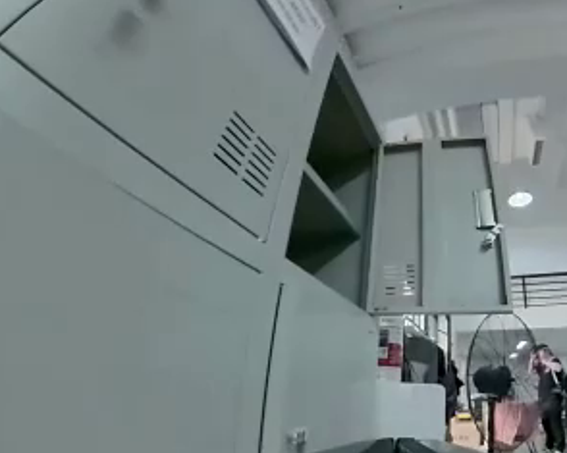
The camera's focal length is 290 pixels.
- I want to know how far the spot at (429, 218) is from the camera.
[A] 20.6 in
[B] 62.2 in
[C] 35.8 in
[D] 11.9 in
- A
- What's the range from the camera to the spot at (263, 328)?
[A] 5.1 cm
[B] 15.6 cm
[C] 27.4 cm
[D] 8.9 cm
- C
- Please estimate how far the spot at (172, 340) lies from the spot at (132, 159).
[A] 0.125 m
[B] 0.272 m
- A
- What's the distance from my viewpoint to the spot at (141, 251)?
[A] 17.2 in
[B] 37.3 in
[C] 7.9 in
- C
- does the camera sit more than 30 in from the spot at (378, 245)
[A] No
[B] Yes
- A
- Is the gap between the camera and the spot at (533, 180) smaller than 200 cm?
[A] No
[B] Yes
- A
